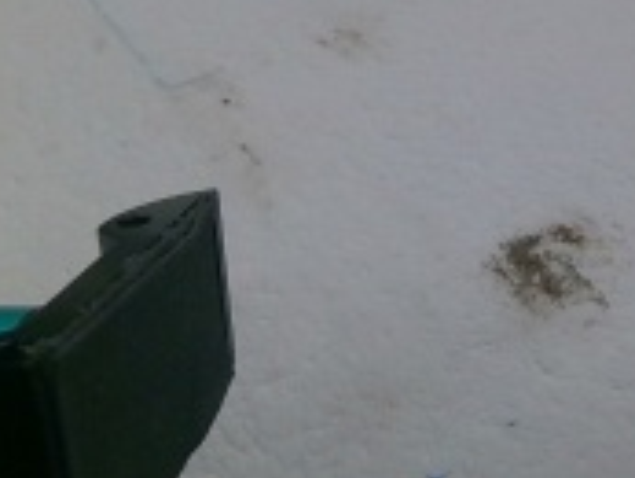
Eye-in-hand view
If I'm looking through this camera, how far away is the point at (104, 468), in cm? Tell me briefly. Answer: From the lens, the point at (104, 468) is about 7.5cm away.
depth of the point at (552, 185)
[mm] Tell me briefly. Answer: From where the picture was taken, the point at (552, 185) is about 166mm away.
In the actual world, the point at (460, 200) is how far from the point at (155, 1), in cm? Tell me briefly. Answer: The 3D distance between the point at (460, 200) and the point at (155, 1) comes to 8.9cm.
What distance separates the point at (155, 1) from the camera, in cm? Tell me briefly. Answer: From where the picture was taken, the point at (155, 1) is about 19.6cm away.
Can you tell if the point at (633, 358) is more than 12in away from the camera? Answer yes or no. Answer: No.
